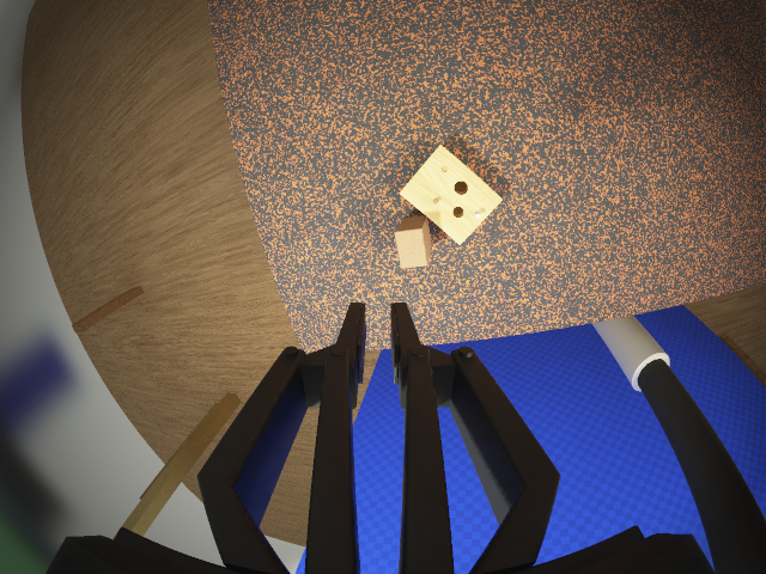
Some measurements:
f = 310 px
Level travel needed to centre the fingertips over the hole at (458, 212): 1.7 in
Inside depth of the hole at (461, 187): 1.1 in
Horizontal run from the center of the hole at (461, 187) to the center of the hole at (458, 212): 1.1 in
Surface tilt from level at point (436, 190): 0 degrees
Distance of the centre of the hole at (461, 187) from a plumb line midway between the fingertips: 2.3 in
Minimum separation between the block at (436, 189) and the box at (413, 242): 0.2 in
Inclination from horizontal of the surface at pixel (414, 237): 0 degrees
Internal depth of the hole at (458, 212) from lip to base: 0.9 in
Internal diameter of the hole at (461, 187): 0.6 in
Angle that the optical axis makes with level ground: 63 degrees
